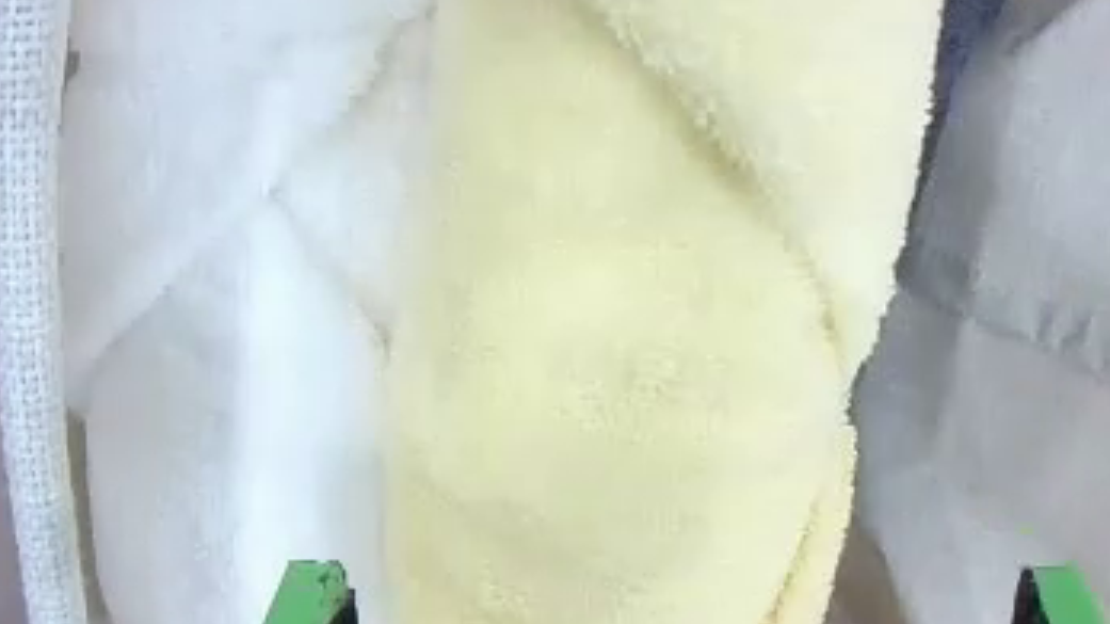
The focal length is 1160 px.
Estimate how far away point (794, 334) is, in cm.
16.0
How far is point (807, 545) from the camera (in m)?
0.179
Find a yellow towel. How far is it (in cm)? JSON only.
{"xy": [689, 14], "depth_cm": 13.8}
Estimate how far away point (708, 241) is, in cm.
15.3
